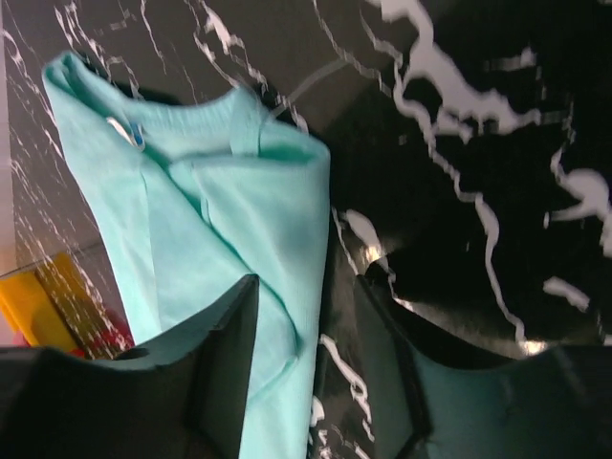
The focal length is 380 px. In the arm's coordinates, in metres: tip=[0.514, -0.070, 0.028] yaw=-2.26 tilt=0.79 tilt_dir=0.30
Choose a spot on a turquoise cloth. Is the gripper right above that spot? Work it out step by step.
Turquoise cloth: at (222, 200)
Going straight down, the gripper lands at: (327, 267)
Gap right in the picture: about -0.054 m
Gap up in the picture: about 0.020 m
Picture right, in the arm's axes = (cos(yaw), sin(yaw)) = (cos(-2.26), sin(-2.26)) = (-0.636, -0.772)
Picture up, in the arm's axes = (-sin(yaw), cos(yaw)) = (0.772, -0.636)
Move = gap right * picture right + gap up * picture up = -0.054 * (-0.636, -0.772) + 0.020 * (0.772, -0.636) = (0.050, 0.029) m
Goal = tip + move = (0.514, -0.070) + (0.050, 0.029) = (0.564, -0.041) m
Distance to move = sqrt(0.050^2 + 0.029^2) = 0.058 m
Lined up (within 0.02 m)? 0.058 >= 0.02, so no
